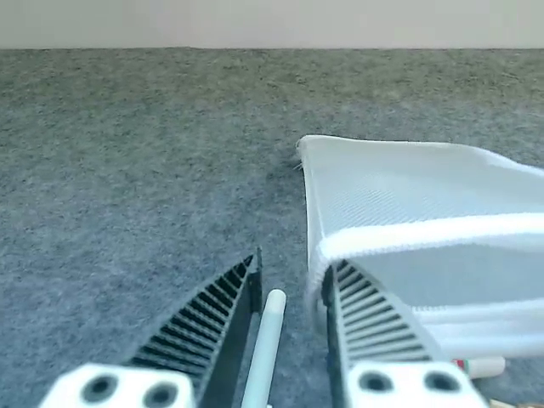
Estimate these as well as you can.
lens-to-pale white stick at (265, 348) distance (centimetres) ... 20.2
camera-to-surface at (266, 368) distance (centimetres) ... 19.6
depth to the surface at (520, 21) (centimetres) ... 41.3
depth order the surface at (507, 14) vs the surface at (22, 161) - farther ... surface at (507, 14)
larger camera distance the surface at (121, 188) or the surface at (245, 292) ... surface at (121, 188)
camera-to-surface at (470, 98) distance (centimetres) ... 36.7
